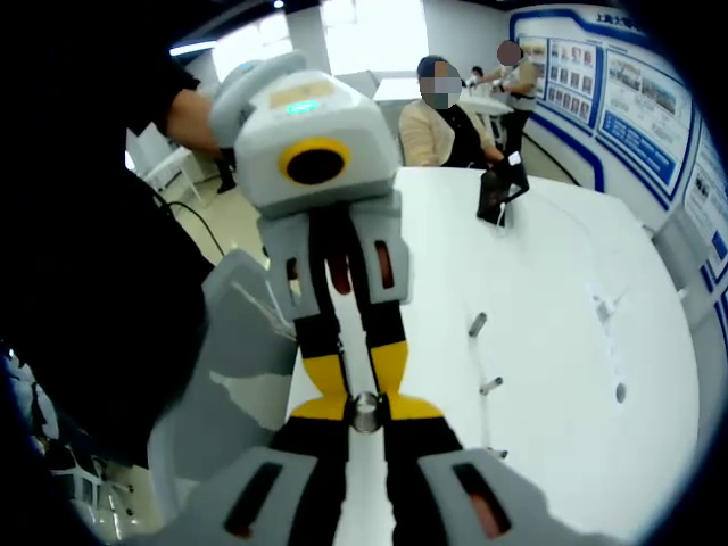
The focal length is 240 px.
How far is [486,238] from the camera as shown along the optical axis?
45.5 centimetres

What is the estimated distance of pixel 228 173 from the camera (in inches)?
90.76

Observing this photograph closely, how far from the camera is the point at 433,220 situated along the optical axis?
502 mm

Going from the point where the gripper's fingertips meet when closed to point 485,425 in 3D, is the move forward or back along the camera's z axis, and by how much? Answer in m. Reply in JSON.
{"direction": "forward", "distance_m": 0.129}

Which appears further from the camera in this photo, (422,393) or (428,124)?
(428,124)

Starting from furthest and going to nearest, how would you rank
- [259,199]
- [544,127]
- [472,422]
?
[544,127]
[472,422]
[259,199]

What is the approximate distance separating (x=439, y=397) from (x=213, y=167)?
3955mm

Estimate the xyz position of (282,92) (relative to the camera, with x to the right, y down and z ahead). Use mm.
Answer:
(-33, -72, 66)

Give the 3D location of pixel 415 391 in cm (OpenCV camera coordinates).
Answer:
(6.6, 15.2, 30.0)

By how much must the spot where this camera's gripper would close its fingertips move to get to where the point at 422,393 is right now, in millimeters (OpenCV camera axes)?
(71, 91, 173)

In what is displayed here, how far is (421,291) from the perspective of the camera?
39.7 centimetres

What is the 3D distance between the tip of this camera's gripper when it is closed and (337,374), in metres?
0.025

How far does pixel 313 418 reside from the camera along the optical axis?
0.253 feet

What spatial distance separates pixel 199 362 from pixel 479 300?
43.3 cm

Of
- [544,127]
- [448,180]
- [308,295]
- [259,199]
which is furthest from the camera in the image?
[544,127]

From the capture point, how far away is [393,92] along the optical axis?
162.9cm

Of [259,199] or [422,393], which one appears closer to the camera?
[259,199]

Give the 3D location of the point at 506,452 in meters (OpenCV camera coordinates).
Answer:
(0.158, 0.193, 0.185)

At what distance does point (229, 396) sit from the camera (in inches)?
10.72

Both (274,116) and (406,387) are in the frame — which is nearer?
(274,116)

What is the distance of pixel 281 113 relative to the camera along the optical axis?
0.063 metres

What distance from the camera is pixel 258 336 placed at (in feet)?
1.116

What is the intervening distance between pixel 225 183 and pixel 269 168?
3.103 m

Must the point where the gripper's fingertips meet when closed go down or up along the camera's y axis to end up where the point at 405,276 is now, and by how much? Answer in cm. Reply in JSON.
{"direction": "up", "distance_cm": 6.4}

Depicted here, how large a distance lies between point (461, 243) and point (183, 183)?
472.0 centimetres

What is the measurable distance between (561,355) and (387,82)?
3426 mm

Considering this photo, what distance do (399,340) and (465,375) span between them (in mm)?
244
